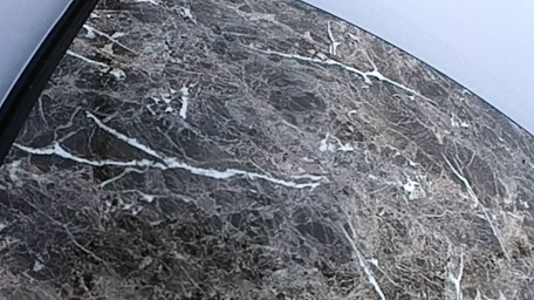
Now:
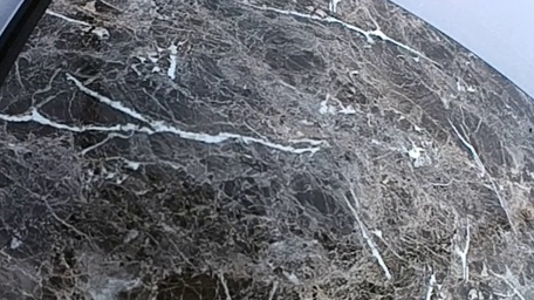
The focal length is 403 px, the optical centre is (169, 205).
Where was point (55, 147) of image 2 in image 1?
[76, 179]
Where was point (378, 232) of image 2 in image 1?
[375, 261]
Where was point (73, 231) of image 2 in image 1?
[92, 257]
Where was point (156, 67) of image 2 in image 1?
[169, 107]
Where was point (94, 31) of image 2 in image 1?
[111, 72]
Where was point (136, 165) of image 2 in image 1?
[150, 198]
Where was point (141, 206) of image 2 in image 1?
[154, 235]
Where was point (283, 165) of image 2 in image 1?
[286, 199]
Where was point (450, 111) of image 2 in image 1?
[444, 146]
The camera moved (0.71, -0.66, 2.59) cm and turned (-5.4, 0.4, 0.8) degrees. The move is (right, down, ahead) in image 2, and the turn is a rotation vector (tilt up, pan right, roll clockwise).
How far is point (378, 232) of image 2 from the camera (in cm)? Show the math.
In image 1: (375, 261)
Lens distortion: too large to triangulate
Estimated depth ~ 32.5 cm
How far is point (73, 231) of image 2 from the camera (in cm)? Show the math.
In image 1: (92, 257)
Lens distortion: small
Without the rotation = (92, 257) rotated by (5.4, -0.4, -0.8) degrees = (90, 220)
Disparity in x = 90 - 73 = 17 px
Pixels from centre = 90 - 169 = -79 px
Depth = (focal length * move right - pixels from centre * move ahead) / disparity = (403 * 0.71 - (-79) * 2.59) / 17 = (286.13 - (-204.61)) / 17 = 490.74 / 17 = 28.9 cm
